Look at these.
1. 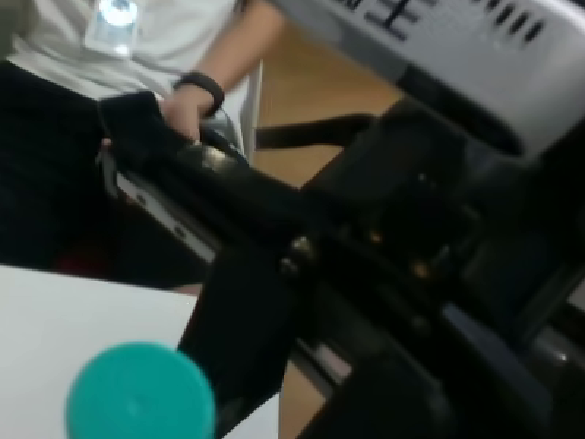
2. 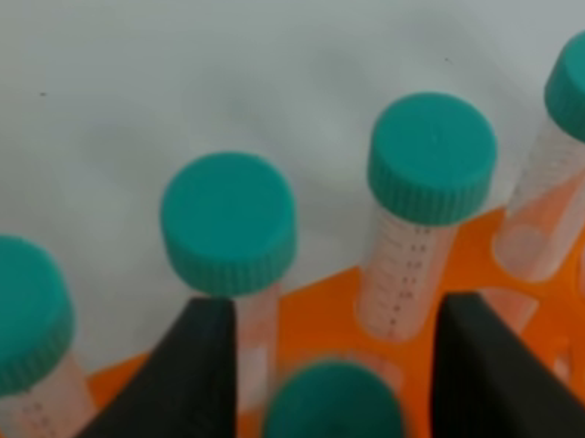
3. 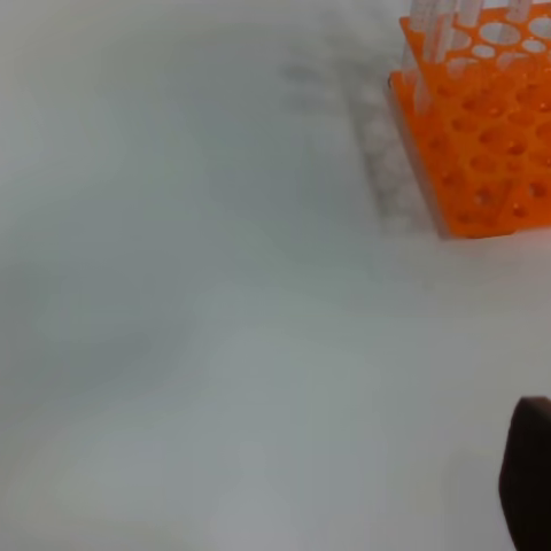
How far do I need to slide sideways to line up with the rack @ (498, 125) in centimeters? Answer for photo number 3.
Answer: 16.1 cm right.
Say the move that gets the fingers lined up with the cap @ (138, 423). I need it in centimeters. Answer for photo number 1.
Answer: Shift it 1.0 cm left and 0.0 cm down.
